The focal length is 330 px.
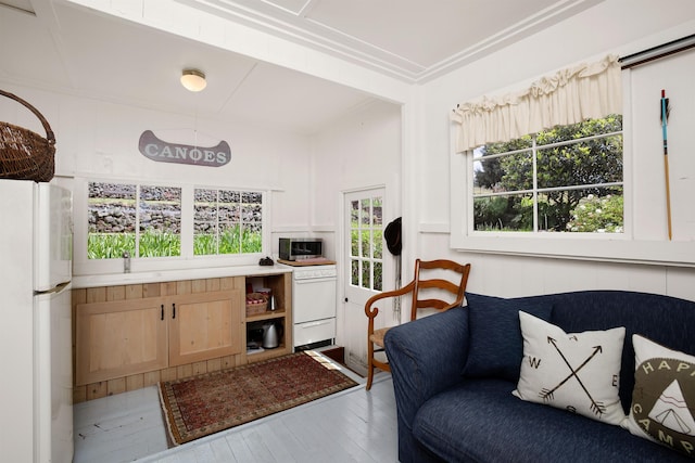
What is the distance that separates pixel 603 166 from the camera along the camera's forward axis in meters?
1.90

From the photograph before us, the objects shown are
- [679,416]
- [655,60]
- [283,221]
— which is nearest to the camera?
[679,416]

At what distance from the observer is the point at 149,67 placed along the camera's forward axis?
2.68 meters

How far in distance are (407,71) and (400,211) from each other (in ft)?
3.93

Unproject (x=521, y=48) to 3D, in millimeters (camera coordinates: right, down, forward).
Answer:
(1168, -1230, 2240)

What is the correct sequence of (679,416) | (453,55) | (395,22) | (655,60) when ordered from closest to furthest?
1. (679,416)
2. (655,60)
3. (395,22)
4. (453,55)

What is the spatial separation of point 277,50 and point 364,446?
253cm

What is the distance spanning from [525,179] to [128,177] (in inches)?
141

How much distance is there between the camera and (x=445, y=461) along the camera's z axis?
148 centimetres

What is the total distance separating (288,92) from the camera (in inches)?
124

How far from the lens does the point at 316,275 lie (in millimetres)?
3826

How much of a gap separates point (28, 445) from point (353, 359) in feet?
8.97

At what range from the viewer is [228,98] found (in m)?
3.30

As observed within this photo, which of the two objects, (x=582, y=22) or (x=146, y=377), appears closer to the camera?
(x=582, y=22)

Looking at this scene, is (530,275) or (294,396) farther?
(294,396)

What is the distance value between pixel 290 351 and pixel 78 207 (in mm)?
2508

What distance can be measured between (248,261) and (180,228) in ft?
2.74

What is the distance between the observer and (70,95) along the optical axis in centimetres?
311

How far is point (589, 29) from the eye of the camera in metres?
1.92

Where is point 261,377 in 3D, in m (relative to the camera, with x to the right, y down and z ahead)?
(-0.79, 1.35, 3.07)

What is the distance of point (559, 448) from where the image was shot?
123 cm

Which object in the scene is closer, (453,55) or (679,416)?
(679,416)

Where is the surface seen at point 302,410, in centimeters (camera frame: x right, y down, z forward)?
(-32, 128, 238)
